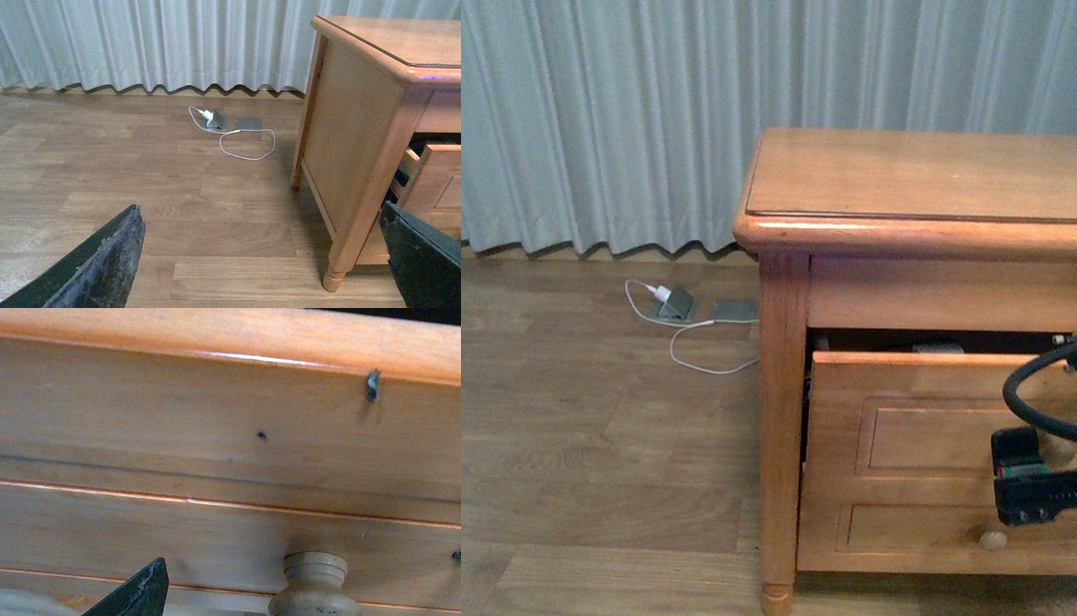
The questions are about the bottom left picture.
**Question:** how far to the round knob near (316, 596) from gripper tips in each direction
Round it. Don't use digits.
**Answer:** Zero centimetres right, zero centimetres down, one centimetre back

